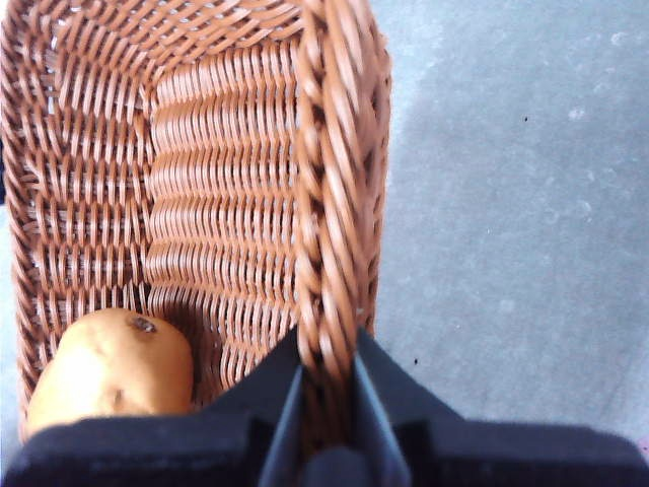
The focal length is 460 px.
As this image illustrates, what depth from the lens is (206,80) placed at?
0.22m

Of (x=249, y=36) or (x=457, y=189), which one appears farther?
(x=457, y=189)

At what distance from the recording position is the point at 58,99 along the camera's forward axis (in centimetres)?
22.2

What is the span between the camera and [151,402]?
7.17 inches

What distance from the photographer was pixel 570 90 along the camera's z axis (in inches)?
16.27

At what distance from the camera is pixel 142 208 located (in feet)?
0.79

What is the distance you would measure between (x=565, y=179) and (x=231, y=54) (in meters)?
0.30

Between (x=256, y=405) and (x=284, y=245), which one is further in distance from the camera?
(x=284, y=245)

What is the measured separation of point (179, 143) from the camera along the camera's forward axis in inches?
8.92

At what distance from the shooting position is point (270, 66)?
194 millimetres

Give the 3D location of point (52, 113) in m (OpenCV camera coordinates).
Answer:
(-0.135, -0.062, 0.221)

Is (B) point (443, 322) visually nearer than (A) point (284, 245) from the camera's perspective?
No

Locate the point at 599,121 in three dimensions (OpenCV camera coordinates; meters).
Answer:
(0.228, -0.103, 0.392)

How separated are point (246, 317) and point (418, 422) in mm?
140

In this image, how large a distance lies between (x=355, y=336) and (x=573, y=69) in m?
0.42

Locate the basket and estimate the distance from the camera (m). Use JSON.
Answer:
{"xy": [223, 193], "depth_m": 0.207}

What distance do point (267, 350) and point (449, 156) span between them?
1.015 feet

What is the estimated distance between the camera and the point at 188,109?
223 millimetres
